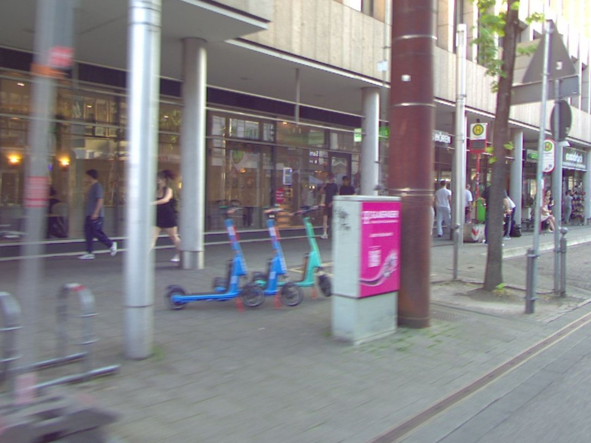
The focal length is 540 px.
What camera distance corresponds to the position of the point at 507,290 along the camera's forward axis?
838 centimetres

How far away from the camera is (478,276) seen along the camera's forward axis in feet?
31.9

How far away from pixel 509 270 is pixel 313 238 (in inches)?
191

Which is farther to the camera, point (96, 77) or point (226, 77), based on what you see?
point (226, 77)

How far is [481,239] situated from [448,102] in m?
3.95

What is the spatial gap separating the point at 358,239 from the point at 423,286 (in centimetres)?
381

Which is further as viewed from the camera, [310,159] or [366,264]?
[310,159]

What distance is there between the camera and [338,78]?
40.9ft

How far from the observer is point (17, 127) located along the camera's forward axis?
46.9 feet

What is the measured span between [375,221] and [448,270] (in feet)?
17.0

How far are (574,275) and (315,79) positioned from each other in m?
6.54

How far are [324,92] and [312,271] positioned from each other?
310 inches

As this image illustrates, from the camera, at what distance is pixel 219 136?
1660 centimetres

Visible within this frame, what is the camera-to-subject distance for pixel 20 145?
14390mm

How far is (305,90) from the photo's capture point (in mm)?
14003

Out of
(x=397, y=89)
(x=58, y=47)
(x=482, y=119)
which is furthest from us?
(x=482, y=119)

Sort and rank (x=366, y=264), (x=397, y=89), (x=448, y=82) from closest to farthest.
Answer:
(x=366, y=264) < (x=397, y=89) < (x=448, y=82)

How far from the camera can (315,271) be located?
7489 mm

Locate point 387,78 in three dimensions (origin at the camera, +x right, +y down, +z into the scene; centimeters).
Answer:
(109, -166, 661)

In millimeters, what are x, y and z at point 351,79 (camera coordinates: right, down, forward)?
(1275, -3185, 12669)

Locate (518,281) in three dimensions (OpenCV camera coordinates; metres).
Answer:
(3.36, 0.87, 8.75)

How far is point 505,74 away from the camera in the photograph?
8.27 metres

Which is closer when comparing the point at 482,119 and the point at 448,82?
the point at 448,82
